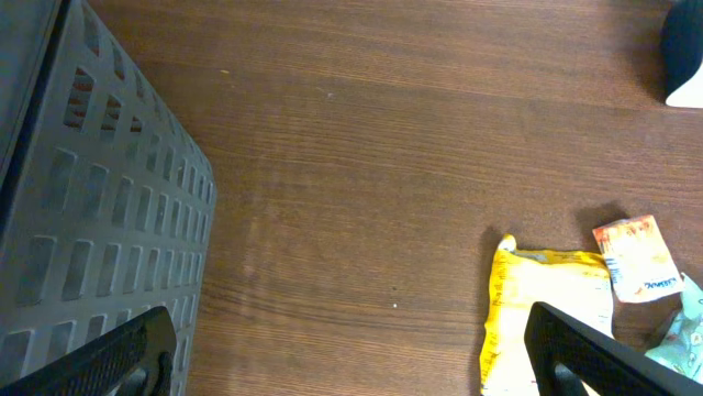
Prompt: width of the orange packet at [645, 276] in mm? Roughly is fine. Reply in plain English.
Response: The orange packet at [645, 276]: about 56 millimetres.

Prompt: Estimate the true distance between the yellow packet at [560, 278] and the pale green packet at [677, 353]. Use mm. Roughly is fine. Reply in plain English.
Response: 118 millimetres

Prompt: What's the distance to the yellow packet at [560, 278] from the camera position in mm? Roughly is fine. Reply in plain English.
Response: Depth: 343 millimetres.

